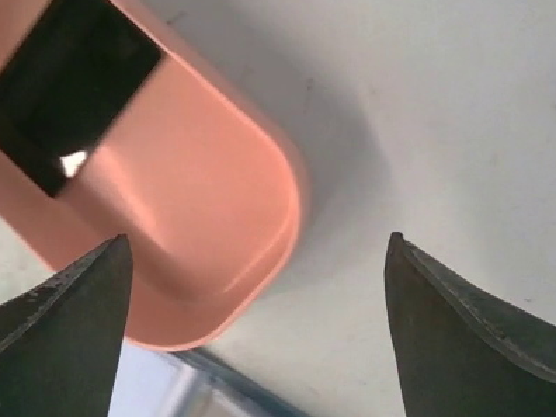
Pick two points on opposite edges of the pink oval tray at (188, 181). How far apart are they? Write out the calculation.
Real size ≈ 11.1 cm
Opposite edges: (3, 217), (174, 32)
Size in pixels = √((174 - 3)² + (217 - 32)²) = 252 px
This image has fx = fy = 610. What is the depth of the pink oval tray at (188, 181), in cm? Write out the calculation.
Distance = focal length × real size / size in pixels = 610 × 11.1 / 252 = 26.9 cm
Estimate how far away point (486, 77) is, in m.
0.238
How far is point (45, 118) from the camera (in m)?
0.277
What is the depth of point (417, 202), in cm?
24.9
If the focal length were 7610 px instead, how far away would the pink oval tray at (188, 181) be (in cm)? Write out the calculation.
Distance = focal length × real size / size in pixels = 7610 × 11.1 / 252 = 335.2 cm
